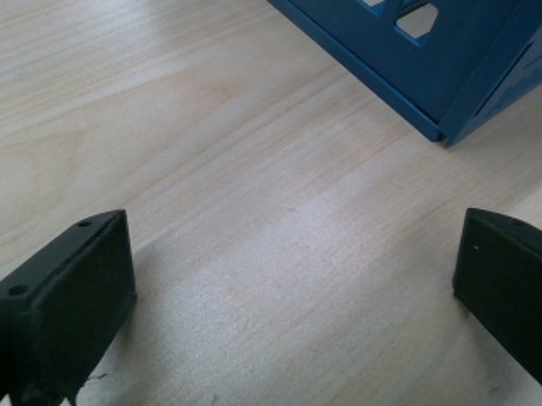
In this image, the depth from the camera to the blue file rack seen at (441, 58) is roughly 10.5 cm.
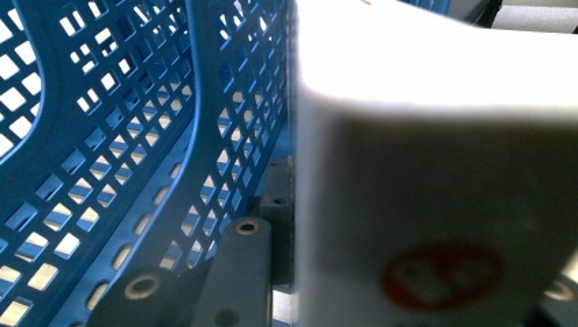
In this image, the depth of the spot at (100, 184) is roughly 18.4 cm.
